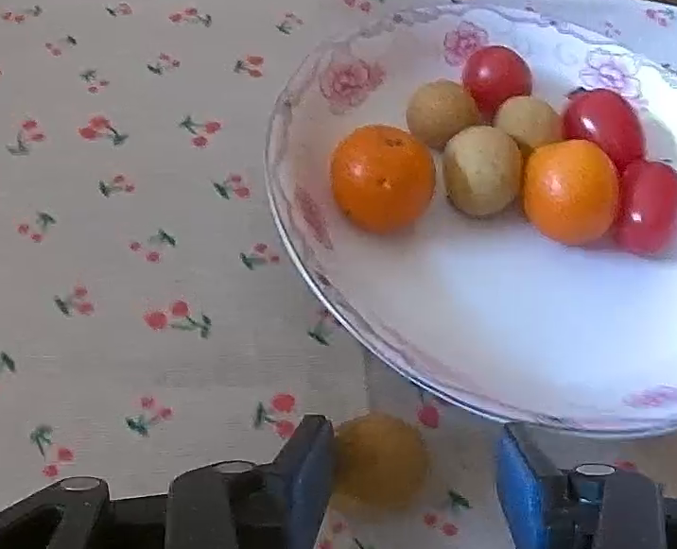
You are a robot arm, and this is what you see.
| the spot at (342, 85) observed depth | 0.248 m |
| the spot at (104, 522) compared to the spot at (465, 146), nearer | the spot at (104, 522) |
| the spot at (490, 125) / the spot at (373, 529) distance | 0.154 m |
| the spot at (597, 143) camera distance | 0.246 m |
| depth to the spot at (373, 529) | 0.184 m |
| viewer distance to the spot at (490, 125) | 0.259 m |
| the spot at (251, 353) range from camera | 0.209 m |
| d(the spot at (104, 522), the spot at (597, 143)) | 0.218 m |
